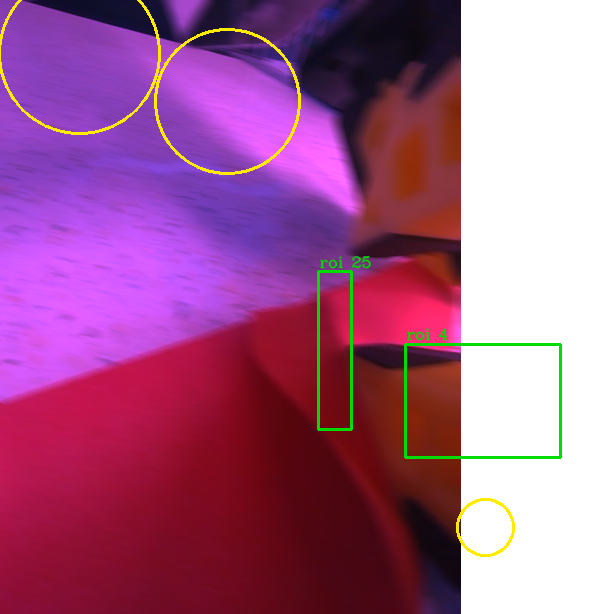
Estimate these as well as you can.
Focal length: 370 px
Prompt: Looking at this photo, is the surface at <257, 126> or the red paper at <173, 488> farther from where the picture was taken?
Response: The surface at <257, 126>

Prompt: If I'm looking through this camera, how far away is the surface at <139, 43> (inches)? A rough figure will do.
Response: 16 in

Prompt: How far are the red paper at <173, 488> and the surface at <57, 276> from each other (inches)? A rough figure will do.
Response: 2 in

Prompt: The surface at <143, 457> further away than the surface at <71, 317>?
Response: No

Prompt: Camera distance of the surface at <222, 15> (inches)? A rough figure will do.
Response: 4 in

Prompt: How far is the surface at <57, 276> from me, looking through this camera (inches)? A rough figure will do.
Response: 4 in

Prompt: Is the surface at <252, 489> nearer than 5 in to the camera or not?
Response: Yes

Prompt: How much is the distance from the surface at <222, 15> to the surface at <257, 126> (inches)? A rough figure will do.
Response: 7 in

